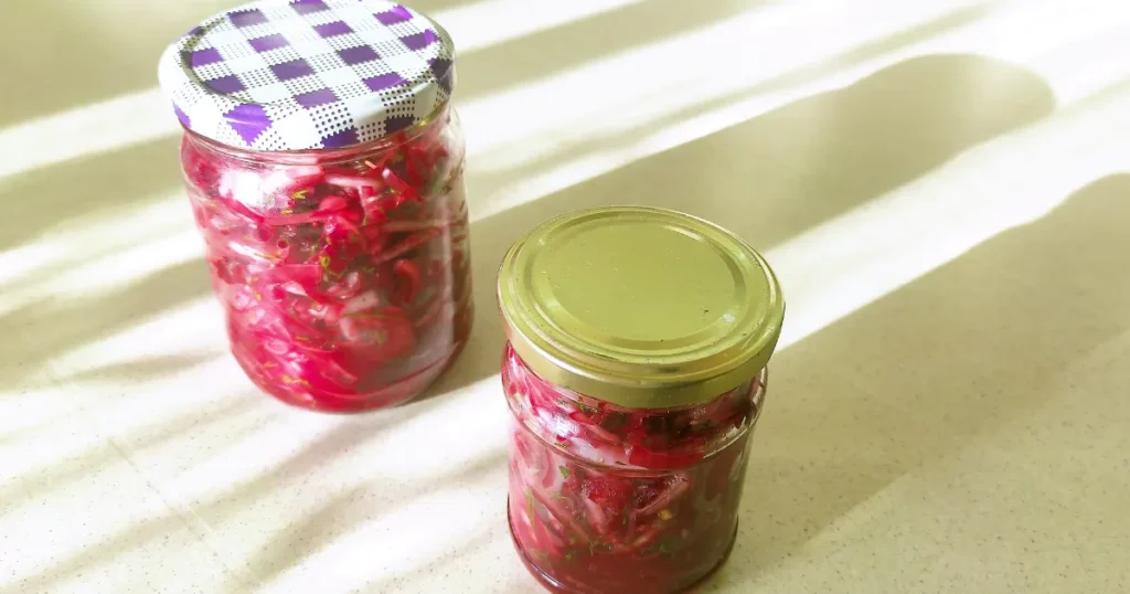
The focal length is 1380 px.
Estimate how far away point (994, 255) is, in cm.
48.6
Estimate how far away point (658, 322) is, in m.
0.331
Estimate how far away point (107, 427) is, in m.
0.410
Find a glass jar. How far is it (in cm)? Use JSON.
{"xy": [630, 394], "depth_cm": 32.1}
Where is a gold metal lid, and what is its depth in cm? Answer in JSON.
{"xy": [639, 306], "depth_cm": 33.6}
